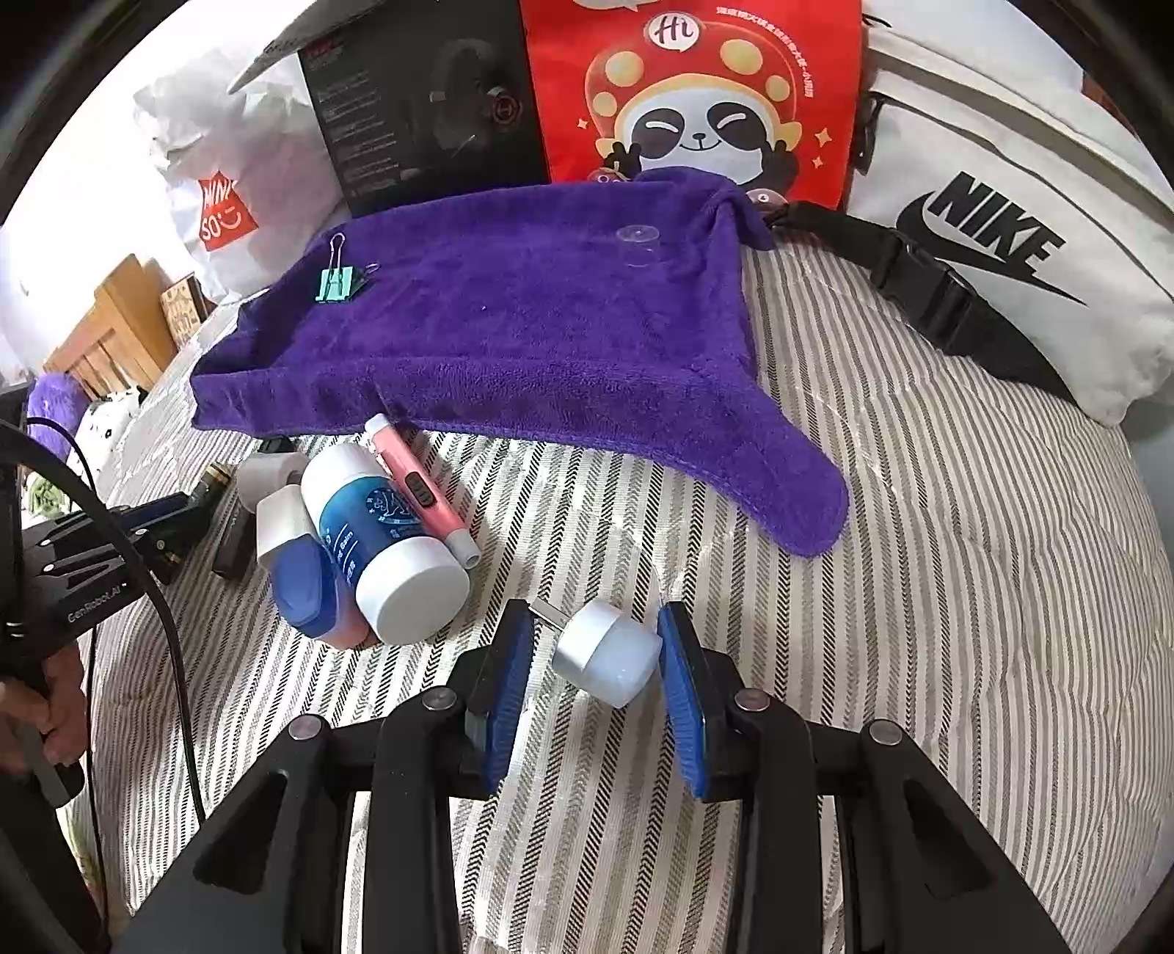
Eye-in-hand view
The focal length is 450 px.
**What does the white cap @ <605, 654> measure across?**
2.4 centimetres

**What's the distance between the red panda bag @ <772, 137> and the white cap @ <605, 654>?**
33.4 centimetres

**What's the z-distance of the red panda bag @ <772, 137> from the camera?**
22.1 centimetres

